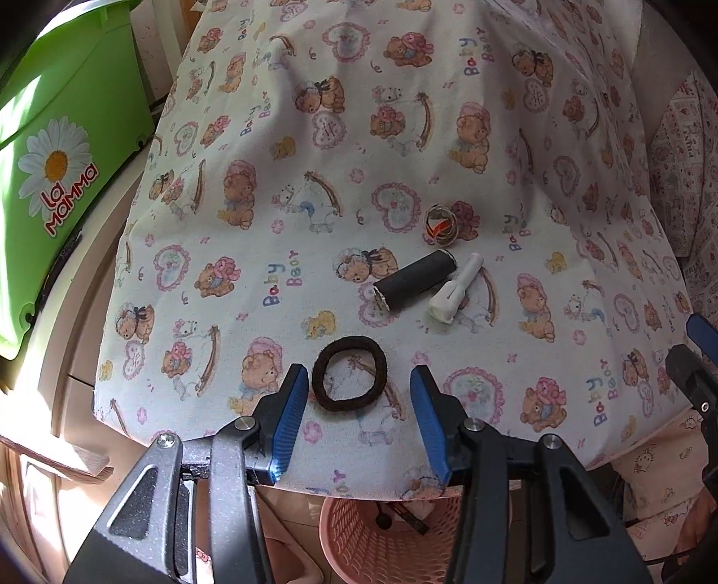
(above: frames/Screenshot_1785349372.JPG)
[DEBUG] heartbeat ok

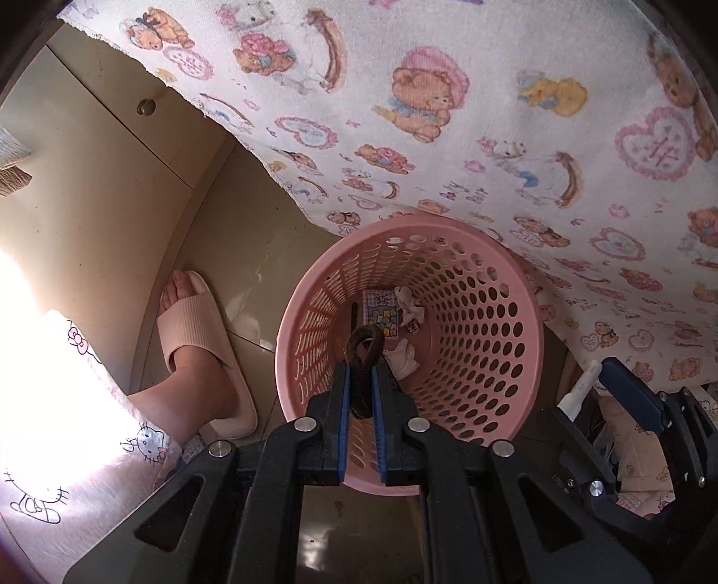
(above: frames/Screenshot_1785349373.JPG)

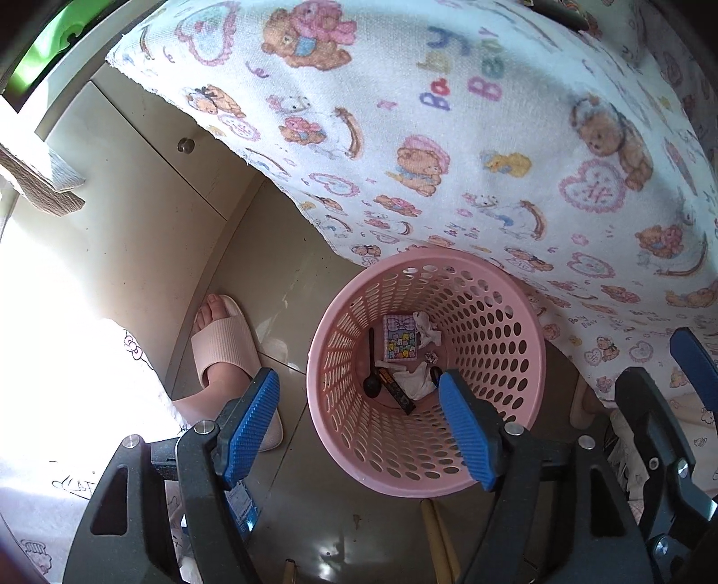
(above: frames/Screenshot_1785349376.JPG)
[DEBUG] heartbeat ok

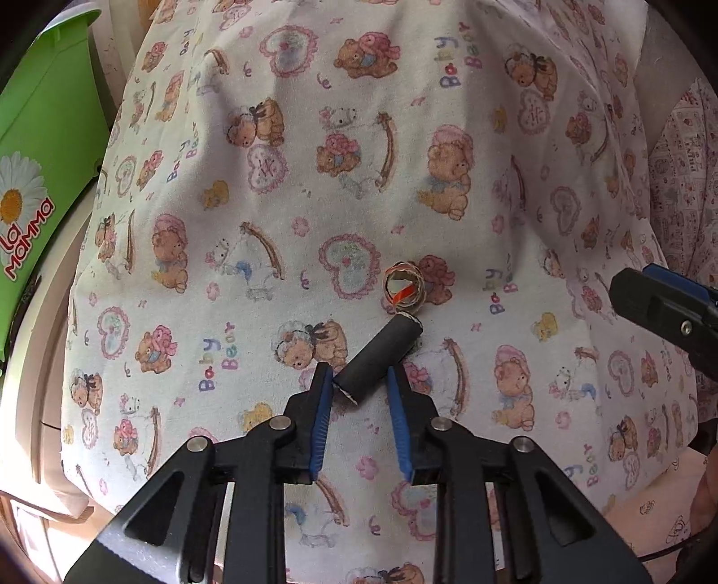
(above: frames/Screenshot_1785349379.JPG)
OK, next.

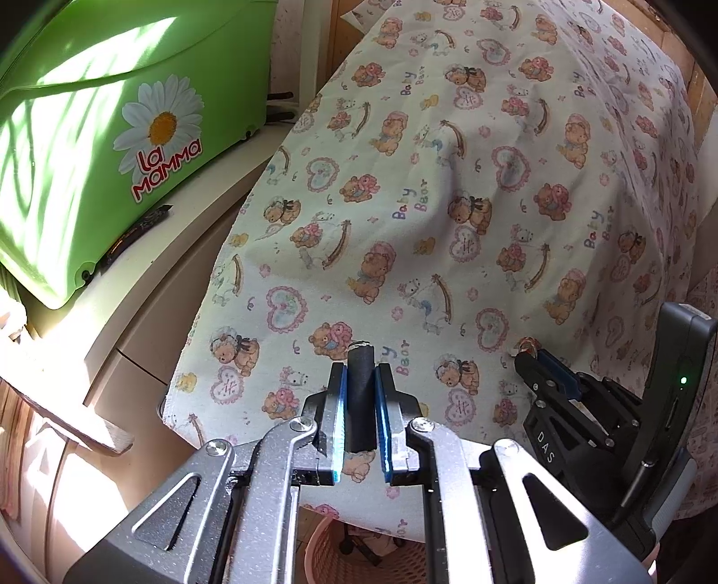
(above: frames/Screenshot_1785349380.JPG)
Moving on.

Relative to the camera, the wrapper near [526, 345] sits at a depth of 8.0 inches.
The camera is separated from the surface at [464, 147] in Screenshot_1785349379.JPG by 4.4 inches.
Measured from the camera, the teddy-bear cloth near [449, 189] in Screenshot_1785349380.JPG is 7.4 inches away.
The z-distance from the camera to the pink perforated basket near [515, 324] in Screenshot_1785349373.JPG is 9.6 inches.
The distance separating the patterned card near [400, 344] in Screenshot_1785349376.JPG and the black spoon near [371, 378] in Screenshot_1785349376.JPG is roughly 2.9 inches.
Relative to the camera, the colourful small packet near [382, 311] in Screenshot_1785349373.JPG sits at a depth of 15.5 inches.
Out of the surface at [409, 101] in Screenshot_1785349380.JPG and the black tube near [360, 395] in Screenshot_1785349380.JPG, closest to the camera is the black tube near [360, 395] in Screenshot_1785349380.JPG.
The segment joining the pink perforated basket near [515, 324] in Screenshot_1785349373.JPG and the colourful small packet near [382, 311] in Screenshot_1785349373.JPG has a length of 7.7 inches.
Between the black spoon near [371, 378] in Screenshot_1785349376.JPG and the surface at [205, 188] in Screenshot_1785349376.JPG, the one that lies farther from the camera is the black spoon near [371, 378] in Screenshot_1785349376.JPG.
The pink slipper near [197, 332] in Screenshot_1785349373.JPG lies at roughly 13.0 inches from the camera.
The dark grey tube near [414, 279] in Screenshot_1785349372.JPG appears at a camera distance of 5.8 inches.
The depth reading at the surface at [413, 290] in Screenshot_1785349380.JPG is 8.4 inches.
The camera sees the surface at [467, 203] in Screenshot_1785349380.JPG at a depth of 7.5 inches.
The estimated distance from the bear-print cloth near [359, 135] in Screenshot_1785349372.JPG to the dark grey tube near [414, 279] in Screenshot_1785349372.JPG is 4.2 inches.
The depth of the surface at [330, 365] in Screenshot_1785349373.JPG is 15.0 inches.
